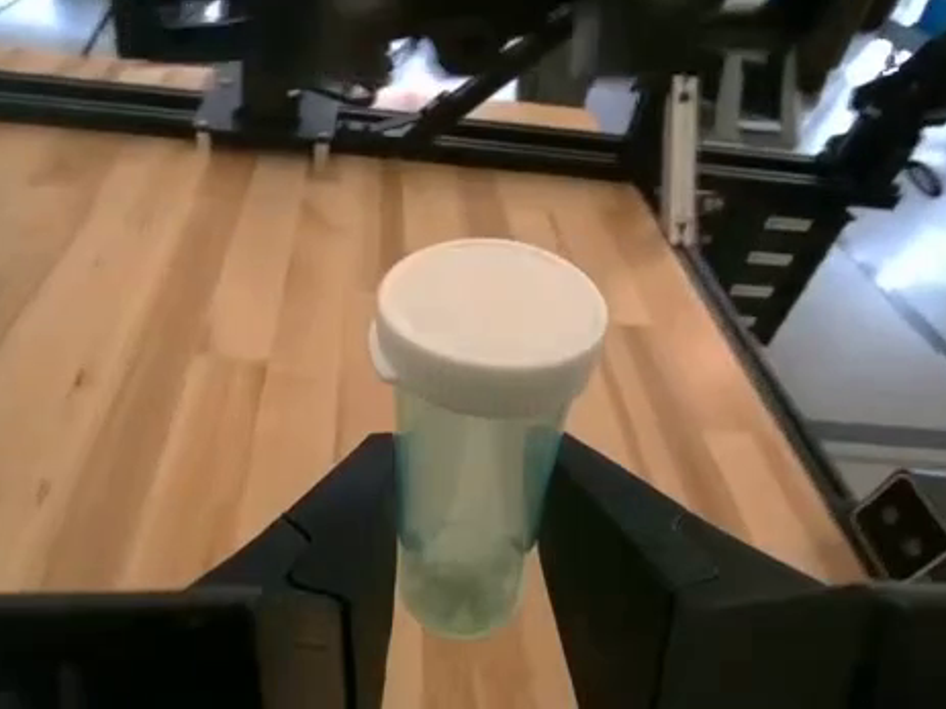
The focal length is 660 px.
Before I do anything, I need to know how wide the white cap located at (489, 321) is. Give it in m. Format: JSON
Answer: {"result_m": 0.024}
I want to know how far the white cap located at (489, 321) is from the camera. Give it in m. Format: JSON
Answer: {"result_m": 0.071}
